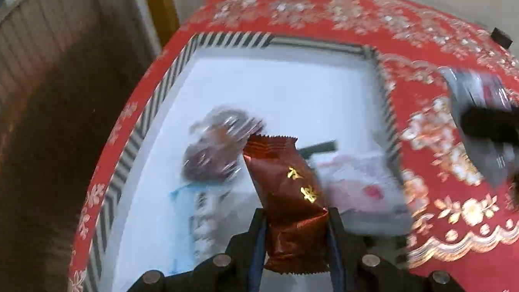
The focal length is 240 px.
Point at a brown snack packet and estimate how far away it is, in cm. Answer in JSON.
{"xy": [288, 188], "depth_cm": 10.3}
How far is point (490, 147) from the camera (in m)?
0.09
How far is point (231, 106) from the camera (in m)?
0.23
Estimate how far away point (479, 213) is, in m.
0.19
